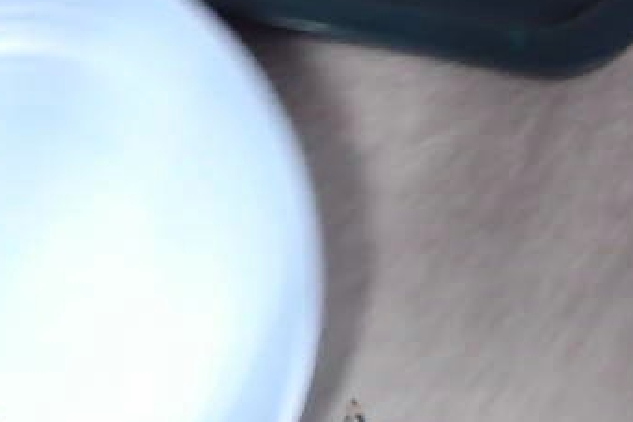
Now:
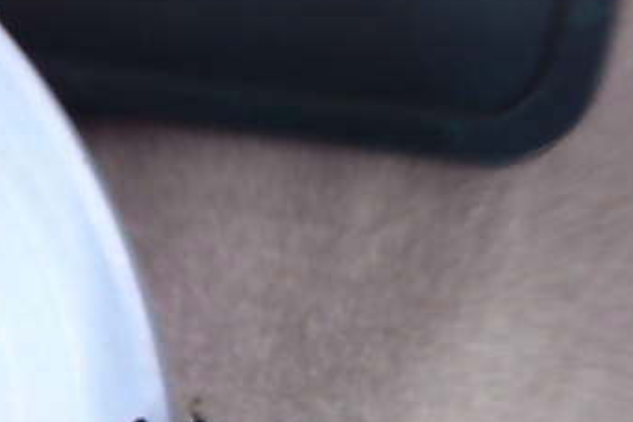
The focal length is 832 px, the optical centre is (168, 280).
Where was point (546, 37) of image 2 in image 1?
out of view
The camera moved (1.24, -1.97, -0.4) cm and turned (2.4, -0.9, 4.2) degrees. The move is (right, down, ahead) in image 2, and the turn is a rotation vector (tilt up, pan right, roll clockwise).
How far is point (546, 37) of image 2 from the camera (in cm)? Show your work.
In image 1: out of view, so can't triangulate
Depth by eye ≈ 21.0 cm
